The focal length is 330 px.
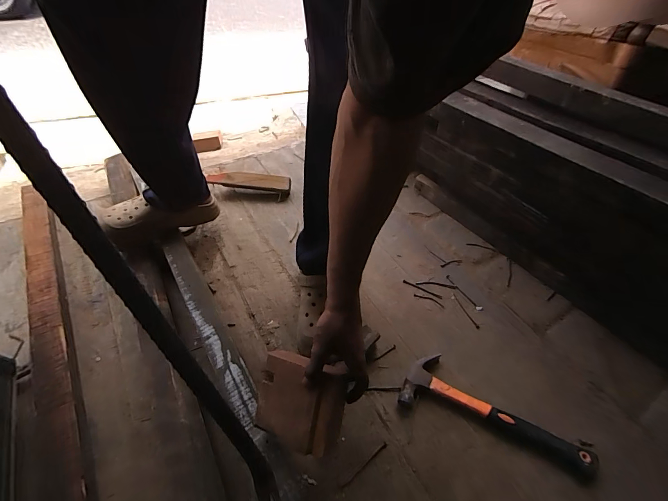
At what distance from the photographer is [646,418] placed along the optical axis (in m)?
0.65

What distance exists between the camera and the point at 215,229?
36.28 inches

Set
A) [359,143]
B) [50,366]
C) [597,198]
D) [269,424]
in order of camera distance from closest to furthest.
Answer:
1. [359,143]
2. [269,424]
3. [50,366]
4. [597,198]

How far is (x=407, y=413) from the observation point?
24.29 inches

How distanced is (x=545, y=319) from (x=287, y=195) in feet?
2.52

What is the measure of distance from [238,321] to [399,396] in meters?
0.37

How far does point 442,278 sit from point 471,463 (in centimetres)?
40.2

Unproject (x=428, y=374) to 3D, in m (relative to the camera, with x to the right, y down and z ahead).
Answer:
(0.185, 0.243, 0.644)

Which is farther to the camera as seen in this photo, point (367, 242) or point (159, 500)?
point (159, 500)

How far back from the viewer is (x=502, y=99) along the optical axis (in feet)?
2.69

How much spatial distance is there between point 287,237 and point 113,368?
0.49m

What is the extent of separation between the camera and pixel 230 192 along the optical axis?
1037 mm

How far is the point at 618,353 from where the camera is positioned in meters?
0.74

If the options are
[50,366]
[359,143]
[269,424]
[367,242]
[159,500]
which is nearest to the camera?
[359,143]

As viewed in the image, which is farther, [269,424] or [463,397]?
[463,397]

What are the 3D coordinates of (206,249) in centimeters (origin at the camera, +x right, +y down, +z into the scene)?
(-33.9, -0.4, 87.6)

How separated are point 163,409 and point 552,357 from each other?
0.79 m

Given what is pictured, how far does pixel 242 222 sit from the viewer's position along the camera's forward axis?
943mm

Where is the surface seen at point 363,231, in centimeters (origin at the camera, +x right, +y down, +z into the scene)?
(3.1, -2.0, 34.4)

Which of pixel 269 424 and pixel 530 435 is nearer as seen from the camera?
pixel 269 424

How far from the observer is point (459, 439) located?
58.6 cm

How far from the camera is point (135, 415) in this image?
1.934ft

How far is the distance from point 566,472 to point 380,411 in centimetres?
32.4
